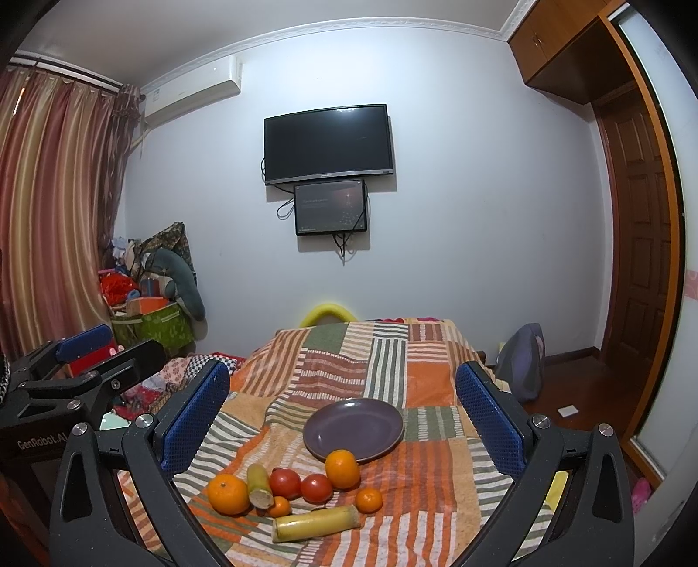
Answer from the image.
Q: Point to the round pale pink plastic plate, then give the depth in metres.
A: I can't tell, because I don't see any round pale pink plastic plate.
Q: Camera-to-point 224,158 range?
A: ~1.47 metres.
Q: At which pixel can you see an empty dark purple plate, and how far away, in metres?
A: 354,430, 0.48 metres
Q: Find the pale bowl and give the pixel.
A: No pale bowl in view, so I can't say.
